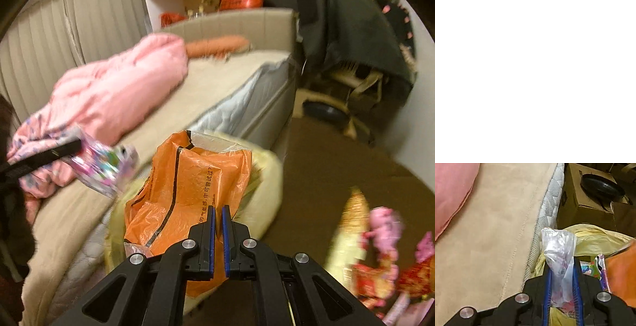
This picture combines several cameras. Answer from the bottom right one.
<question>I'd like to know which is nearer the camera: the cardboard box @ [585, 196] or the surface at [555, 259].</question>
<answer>the surface at [555, 259]</answer>
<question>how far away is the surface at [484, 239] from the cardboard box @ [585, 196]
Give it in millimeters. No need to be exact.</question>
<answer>666 mm</answer>
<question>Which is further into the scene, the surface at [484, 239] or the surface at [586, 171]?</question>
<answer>the surface at [586, 171]</answer>
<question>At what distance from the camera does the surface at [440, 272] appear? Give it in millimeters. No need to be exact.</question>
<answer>225 mm</answer>
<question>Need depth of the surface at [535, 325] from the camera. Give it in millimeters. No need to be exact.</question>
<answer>71 mm</answer>
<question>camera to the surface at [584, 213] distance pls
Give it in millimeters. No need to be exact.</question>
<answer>775 mm</answer>
